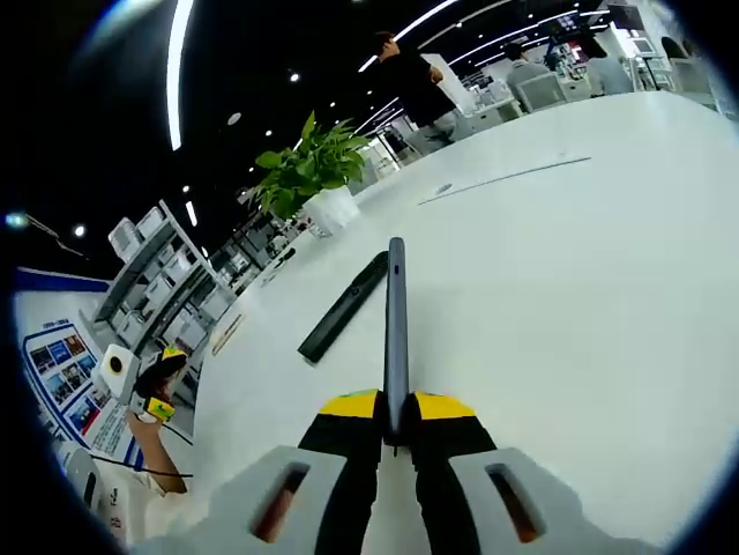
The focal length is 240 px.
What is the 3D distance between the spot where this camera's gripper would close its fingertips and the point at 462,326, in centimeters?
4.8

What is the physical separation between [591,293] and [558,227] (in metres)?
0.075

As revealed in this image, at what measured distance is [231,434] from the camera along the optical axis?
198 mm

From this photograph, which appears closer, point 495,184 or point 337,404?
point 337,404

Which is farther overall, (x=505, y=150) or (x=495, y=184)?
(x=505, y=150)

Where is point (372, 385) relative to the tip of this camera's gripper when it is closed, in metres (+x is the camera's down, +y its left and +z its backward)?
(0.012, 0.022, -0.023)

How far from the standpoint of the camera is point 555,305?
10.9 cm

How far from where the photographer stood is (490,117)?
2.277m

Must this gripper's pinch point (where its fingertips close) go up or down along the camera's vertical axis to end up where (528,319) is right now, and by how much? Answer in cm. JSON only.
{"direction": "up", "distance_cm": 3.6}

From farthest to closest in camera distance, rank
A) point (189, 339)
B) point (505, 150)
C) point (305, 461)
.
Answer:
point (189, 339)
point (505, 150)
point (305, 461)

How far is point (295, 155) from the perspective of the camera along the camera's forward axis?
0.571 m

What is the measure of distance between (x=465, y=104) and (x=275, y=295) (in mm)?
5113

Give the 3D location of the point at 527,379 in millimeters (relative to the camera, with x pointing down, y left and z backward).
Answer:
(44, -63, -92)

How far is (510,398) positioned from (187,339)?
102.08 inches

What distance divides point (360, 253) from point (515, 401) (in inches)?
12.97

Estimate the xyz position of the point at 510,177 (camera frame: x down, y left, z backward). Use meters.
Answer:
(-0.140, -0.160, -0.270)

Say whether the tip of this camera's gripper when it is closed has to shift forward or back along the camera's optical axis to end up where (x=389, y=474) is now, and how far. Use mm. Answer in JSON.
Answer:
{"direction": "back", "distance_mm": 35}

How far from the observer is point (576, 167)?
189 millimetres

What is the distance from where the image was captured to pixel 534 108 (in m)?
1.479

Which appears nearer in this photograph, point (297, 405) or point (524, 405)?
point (524, 405)

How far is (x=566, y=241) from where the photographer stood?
5.33 inches

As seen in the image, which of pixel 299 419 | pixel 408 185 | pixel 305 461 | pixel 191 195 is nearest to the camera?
pixel 305 461

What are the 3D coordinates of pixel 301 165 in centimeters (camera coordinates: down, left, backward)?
(-28.9, 21.5, -52.1)

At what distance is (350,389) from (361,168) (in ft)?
2.066

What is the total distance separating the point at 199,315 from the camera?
1860 mm

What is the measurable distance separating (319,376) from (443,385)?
0.119 meters

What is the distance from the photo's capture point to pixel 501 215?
214 millimetres
